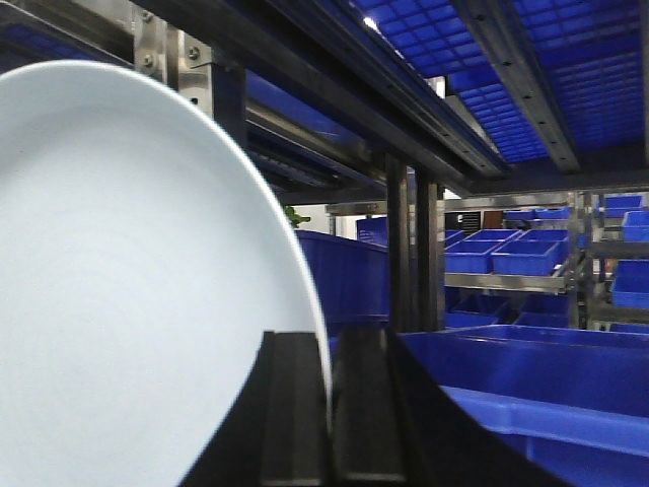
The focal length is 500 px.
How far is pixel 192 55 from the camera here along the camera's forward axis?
0.53 m

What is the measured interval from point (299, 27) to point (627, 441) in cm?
47.0

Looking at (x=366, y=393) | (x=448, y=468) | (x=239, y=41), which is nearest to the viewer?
(x=448, y=468)

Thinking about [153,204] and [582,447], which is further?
[582,447]

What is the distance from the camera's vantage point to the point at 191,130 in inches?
5.47

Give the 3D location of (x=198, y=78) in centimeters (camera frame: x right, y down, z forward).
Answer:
(-13.1, -15.4, 52.2)

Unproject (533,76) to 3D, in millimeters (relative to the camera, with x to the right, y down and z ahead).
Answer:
(266, -191, 640)

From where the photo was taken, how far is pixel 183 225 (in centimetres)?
15.2

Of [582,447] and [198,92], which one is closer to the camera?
[582,447]

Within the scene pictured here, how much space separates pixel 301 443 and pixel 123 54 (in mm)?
582

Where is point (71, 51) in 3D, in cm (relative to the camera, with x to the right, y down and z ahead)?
(-28.5, -19.9, 56.9)

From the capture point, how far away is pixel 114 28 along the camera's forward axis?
21.89 inches

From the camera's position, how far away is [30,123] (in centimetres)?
16.0

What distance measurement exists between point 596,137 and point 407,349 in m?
0.98

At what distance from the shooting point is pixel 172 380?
15.3 centimetres

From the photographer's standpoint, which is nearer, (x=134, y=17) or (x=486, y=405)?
(x=486, y=405)

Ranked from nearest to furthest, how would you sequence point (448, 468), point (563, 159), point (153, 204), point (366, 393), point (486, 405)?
point (448, 468) < point (366, 393) < point (153, 204) < point (486, 405) < point (563, 159)

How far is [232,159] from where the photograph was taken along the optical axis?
0.439 ft

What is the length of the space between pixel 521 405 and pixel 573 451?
50 millimetres

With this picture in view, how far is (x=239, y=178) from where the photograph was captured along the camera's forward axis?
136mm

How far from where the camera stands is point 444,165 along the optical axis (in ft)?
3.33

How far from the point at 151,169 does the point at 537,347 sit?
643mm
